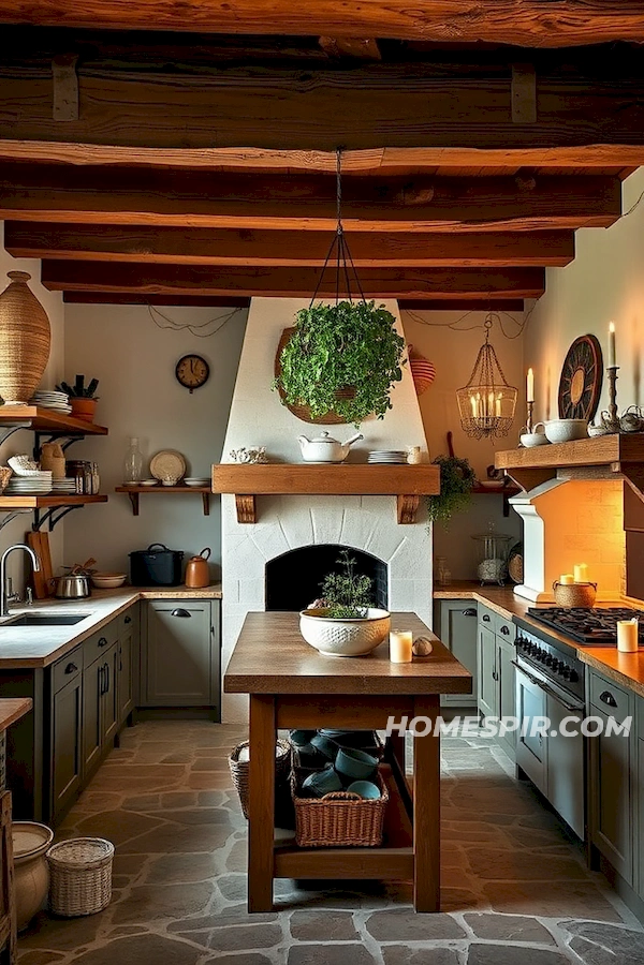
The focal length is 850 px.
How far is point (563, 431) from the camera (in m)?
4.133
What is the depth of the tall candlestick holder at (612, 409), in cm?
374.8
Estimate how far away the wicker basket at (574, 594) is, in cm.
433.2
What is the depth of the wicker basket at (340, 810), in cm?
311.3
